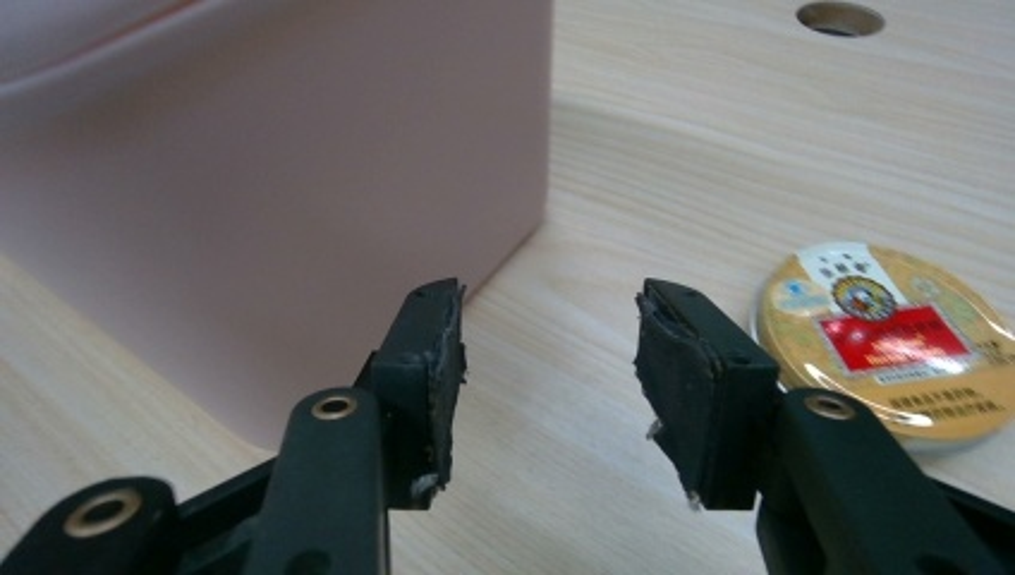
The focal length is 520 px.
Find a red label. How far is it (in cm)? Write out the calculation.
Position in the image: (908, 341)
Opposite edges: (835, 346), (951, 330)
Size in pixels = sqrt((951 - 835)**2 + (346 - 330)**2) = 117 px
Real size ~ 3.5 cm
Distance = focal length * real size / size in pixels = 520 * 3.5 / 117 = 15.6 cm
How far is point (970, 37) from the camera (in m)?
0.298
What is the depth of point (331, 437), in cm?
6.3
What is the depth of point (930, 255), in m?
0.200
